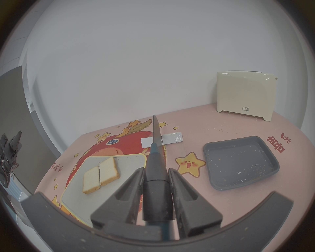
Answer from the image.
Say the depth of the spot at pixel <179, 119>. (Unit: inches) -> 13.2in
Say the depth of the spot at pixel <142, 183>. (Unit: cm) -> 6.7cm
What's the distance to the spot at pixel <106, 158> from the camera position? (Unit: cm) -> 23.4cm
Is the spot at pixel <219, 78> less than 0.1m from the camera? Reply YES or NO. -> NO
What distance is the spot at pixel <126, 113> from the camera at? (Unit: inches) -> 17.5in
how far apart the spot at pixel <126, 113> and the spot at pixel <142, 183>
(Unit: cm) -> 42.4cm
